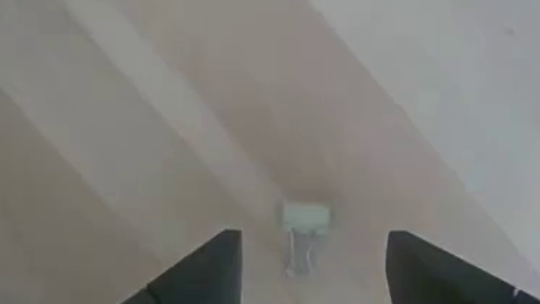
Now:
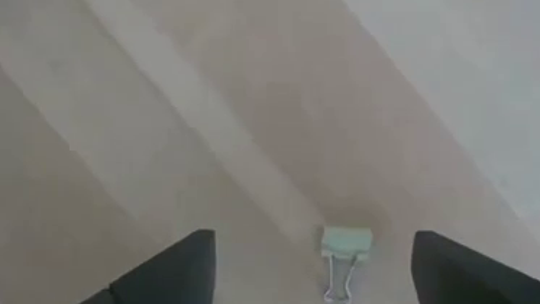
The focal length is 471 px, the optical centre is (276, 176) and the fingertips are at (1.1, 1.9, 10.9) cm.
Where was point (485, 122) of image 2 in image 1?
[436, 103]
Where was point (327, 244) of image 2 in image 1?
[288, 220]
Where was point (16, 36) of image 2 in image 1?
out of view
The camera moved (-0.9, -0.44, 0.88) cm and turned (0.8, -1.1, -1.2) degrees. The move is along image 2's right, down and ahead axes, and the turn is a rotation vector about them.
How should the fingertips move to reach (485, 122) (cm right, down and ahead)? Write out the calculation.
Same point in image 1: (436, 103)
Lens distortion: small
Corrected for the turn = (436, 103) rotated by (-0.8, 1.1, 1.2) degrees = (447, 113)
Shift in x = 447 − 485 = -38 px
Pixels from centre = 447 − 276 = 171 px
Depth = (focal length × move right − pixels from centre × move ahead) ÷ shift = (471 × (-0.9) − 171 × 0.88) ÷ (-38) = (-423.9 − 150.48) ÷ (-38) = -574.38 ÷ (-38) = 15.1 cm
Right of the camera = (x − centre x) × depth ÷ focal length = (485 − 276) × 15.1 ÷ 471 = 6.7 cm
Down from the camera = (y − centre y) × depth ÷ focal length = (122 − 176) × 15.1 ÷ 471 = -1.7 cm
Offset = (right, down, depth) − fingertips = (6.7, -1.7, 15.1) − (1.1, 1.9, 10.9) = (5.6, -3.6, 4.2) cm
If I closed now, would that point be between the fingertips? no
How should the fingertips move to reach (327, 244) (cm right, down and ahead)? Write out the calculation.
Same point in image 1: (288, 220)
Lens distortion: small
Corrected for the turn = (288, 220) rotated by (-0.8, 1.1, 1.2) degrees = (296, 227)
Shift in x = 296 − 327 = -31 px
Pixels from centre = 296 − 276 = 20 px
Depth = (focal length × move right − pixels from centre × move ahead) ÷ shift = (471 × (-0.9) − 20 × 0.88) ÷ (-31) = (-423.9 − 17.6) ÷ (-31) = -441.5 ÷ (-31) = 14.2 cm
Right of the camera = (x − centre x) × depth ÷ focal length = (327 − 276) × 14.2 ÷ 471 = 1.5 cm
Down from the camera = (y − centre y) × depth ÷ focal length = (244 − 176) × 14.2 ÷ 471 = 2.1 cm
Offset = (right, down, depth) − fingertips = (1.5, 2.1, 14.2) − (1.1, 1.9, 10.9) = (0.4, 0.2, 3.3) cm
If I closed now, would that point be between the fingertips? no
